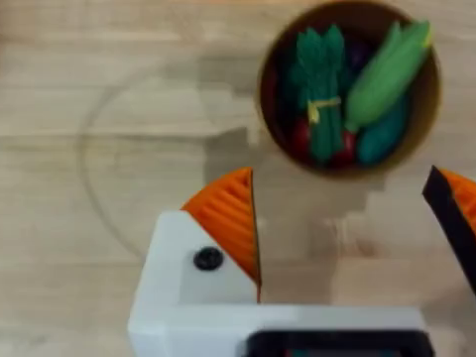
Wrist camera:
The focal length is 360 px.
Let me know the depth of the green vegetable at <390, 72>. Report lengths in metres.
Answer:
About 0.283 m
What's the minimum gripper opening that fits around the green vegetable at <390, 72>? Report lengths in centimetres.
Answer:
About 3.5 cm
